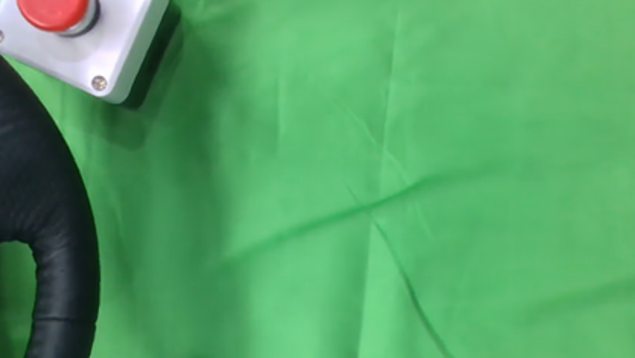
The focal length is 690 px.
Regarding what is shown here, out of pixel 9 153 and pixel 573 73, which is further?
pixel 573 73

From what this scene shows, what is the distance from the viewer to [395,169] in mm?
421

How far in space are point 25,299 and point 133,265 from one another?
0.224 feet

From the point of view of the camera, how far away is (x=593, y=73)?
1.391 feet

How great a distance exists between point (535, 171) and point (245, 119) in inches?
7.05

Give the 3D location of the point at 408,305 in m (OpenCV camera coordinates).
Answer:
(0.056, 0.077, 0.418)

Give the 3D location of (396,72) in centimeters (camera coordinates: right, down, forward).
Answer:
(4.8, -6.5, 42.2)

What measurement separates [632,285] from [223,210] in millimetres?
253

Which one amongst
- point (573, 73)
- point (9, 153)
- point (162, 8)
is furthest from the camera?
point (573, 73)

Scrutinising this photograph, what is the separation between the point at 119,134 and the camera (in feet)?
1.377

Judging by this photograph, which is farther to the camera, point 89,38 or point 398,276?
point 398,276

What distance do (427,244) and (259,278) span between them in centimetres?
10.4

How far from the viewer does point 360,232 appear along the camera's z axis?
419 millimetres

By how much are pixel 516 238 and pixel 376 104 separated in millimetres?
118

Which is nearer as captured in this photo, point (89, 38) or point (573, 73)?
point (89, 38)

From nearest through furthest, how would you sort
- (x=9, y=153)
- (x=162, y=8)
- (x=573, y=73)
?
(x=9, y=153)
(x=162, y=8)
(x=573, y=73)

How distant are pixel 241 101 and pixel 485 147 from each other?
151mm

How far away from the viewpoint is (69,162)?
1.105 ft

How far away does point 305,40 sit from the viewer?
42.2cm

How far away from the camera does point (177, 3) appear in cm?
42.1

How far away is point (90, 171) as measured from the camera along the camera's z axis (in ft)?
1.373

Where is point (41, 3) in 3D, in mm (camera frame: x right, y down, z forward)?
(-129, -82, 324)

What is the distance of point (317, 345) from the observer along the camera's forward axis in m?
0.417
